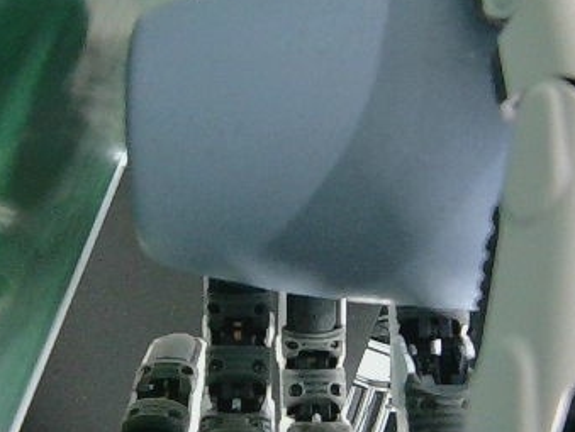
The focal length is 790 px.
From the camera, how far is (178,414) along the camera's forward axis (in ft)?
0.621

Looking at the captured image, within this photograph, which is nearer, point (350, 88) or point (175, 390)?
point (350, 88)

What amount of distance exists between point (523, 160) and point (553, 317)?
1.8 cm

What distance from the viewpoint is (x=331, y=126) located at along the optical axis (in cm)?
13.2

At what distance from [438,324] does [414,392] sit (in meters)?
0.017

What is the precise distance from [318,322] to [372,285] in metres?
0.072

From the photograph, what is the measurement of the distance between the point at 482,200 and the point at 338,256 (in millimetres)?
27

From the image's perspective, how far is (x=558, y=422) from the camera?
7.7 centimetres

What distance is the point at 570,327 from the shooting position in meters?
0.078

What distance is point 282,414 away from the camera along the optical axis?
225 mm

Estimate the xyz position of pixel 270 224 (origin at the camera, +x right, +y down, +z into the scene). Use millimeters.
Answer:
(-3, 2, 141)

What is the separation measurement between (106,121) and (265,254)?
0.083 metres

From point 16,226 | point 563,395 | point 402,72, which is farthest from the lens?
point 16,226

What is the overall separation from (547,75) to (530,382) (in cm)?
3.4

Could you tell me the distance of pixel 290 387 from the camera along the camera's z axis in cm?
22.2

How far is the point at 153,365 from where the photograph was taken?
203mm

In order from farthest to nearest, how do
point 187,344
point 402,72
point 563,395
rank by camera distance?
point 187,344
point 402,72
point 563,395

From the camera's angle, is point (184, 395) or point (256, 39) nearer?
point (256, 39)

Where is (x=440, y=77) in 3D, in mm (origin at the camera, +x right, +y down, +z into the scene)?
(25, -22, 130)

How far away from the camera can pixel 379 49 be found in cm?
13.1

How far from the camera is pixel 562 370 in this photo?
77 mm

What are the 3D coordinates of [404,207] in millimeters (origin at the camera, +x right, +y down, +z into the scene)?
(20, -1, 134)

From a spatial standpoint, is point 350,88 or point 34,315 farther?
point 34,315
